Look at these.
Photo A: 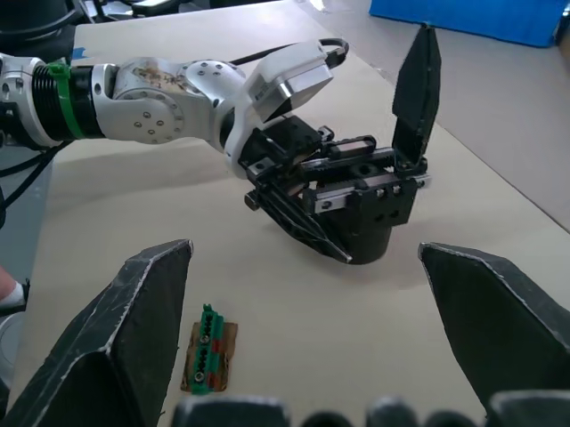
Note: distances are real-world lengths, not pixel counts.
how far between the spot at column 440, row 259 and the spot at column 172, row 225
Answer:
23.5 cm.
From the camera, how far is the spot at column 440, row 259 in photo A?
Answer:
8.9 cm.
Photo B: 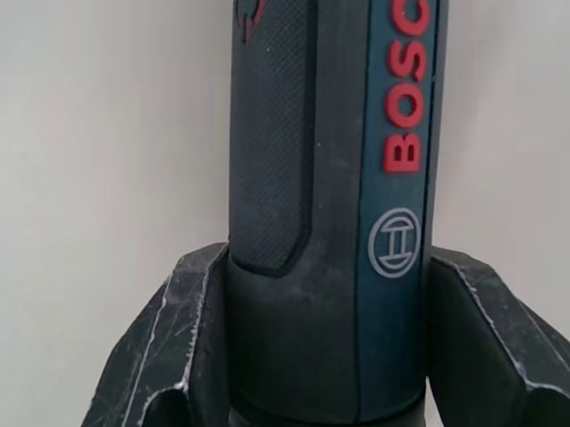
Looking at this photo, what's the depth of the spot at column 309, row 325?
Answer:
7.3 cm.
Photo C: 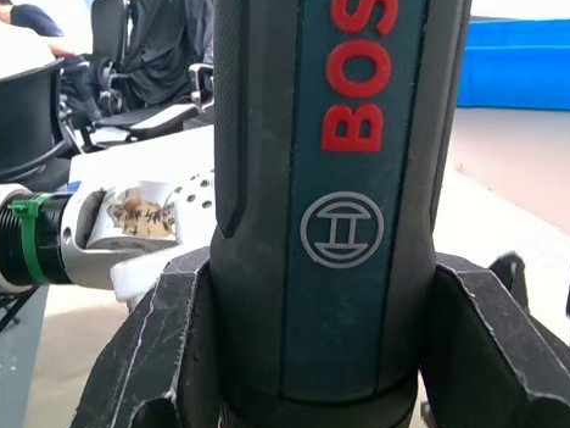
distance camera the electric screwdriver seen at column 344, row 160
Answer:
6.2 cm.
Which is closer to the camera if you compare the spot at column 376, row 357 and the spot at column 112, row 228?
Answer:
The spot at column 376, row 357.
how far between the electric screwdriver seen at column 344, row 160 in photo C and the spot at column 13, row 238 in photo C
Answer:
26.4 cm.
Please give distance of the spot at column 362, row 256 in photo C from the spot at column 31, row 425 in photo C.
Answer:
28.4 cm.
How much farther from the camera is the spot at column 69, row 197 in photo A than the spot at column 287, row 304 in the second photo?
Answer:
23.0 cm.
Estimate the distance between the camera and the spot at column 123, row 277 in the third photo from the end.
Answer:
7.1 cm.
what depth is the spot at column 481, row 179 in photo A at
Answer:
31.0 cm.
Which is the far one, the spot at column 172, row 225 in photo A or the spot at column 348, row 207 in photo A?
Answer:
The spot at column 172, row 225 in photo A.
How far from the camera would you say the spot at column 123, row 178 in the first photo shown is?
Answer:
32.1 cm.
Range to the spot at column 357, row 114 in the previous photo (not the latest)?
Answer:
6.6 cm.
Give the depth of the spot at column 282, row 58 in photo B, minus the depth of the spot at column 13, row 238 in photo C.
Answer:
-20.2 cm.
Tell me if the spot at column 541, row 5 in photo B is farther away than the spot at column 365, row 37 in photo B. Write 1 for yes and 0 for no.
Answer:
1
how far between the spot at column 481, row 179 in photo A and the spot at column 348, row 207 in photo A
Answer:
18.9 cm.
